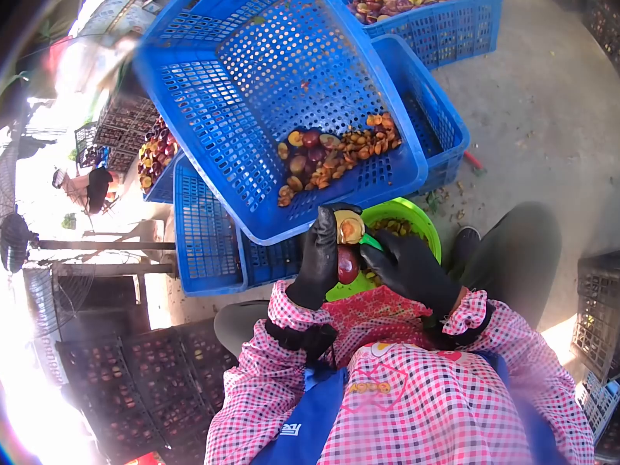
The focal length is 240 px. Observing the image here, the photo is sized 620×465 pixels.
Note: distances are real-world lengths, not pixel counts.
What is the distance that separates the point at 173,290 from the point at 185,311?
0.17 metres

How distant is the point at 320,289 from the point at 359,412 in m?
0.20

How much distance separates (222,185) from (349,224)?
0.28 metres

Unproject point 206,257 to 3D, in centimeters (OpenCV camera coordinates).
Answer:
(-42.0, 9.6, 89.6)

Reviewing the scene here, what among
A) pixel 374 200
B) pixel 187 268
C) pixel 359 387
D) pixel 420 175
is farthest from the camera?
pixel 187 268

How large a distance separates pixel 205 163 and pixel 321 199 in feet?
0.83

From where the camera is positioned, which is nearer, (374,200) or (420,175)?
(420,175)

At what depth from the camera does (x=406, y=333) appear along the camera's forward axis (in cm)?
33.9

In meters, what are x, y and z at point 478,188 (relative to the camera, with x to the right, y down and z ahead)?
(0.501, -0.136, 0.575)

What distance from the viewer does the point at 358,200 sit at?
39.8 centimetres

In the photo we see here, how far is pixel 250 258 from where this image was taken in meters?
0.64

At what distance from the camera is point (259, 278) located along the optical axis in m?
0.67

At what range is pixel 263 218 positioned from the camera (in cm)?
52.6

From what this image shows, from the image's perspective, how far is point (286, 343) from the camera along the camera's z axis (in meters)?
0.34

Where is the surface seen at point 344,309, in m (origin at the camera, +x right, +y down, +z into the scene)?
(0.076, 0.173, 0.511)

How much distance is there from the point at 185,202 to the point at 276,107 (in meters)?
0.53

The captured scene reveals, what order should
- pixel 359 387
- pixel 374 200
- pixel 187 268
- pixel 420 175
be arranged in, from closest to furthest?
pixel 359 387 < pixel 420 175 < pixel 374 200 < pixel 187 268

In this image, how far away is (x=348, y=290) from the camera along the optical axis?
591 mm

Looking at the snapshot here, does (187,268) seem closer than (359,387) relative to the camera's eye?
No

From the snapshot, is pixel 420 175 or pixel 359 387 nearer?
pixel 359 387

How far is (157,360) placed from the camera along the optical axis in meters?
0.71

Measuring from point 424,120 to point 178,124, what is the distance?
27.13 inches

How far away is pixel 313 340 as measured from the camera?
0.35 metres
